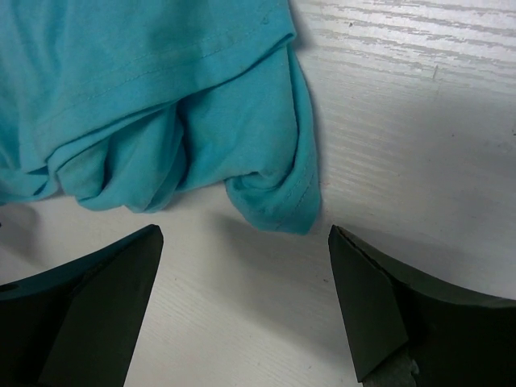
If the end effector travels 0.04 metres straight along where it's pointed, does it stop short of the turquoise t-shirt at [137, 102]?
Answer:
no
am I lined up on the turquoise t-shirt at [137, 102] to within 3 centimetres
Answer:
no
